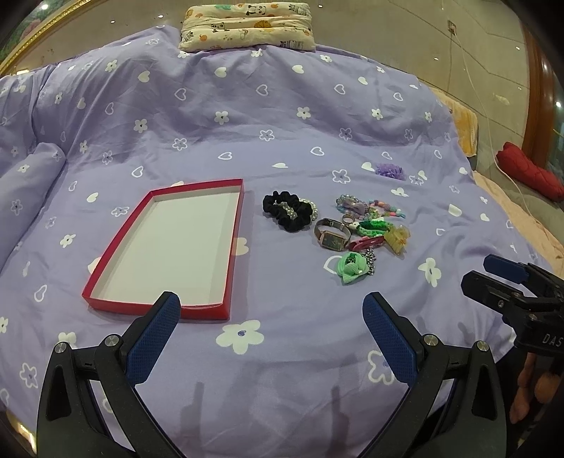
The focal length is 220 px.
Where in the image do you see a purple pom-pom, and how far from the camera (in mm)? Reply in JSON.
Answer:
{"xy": [389, 172], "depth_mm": 461}

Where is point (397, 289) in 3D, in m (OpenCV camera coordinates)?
(0.146, 0.067, 0.217)

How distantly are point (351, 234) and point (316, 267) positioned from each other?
96 millimetres

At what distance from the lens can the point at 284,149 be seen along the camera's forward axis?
54.8 cm

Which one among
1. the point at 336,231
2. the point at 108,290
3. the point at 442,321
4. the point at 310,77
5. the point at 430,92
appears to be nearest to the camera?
the point at 442,321

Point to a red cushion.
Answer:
(529, 173)

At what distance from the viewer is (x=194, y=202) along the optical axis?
0.410m

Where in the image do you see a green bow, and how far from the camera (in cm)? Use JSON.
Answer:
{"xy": [352, 268], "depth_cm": 24.5}

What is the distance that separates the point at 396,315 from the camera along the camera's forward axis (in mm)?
81

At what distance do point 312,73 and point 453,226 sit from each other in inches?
22.77

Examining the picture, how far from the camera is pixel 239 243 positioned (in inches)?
12.24

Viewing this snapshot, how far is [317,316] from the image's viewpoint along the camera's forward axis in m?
0.206

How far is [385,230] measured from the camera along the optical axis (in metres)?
0.330

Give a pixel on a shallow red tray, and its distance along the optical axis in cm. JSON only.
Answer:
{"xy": [234, 242], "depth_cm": 28.3}

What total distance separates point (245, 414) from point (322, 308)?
13.5 cm

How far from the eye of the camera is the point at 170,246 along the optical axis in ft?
1.027

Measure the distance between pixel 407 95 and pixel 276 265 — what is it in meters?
0.788

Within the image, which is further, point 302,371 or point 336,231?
point 336,231

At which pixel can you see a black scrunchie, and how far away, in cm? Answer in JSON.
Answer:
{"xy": [287, 209], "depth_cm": 35.1}

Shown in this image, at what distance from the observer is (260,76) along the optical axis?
0.536 meters

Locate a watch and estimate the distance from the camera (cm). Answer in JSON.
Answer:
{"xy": [329, 236], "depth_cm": 29.8}

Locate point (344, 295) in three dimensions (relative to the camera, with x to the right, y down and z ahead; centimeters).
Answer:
(8.2, 7.2, 23.1)

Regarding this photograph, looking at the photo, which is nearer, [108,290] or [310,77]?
[108,290]
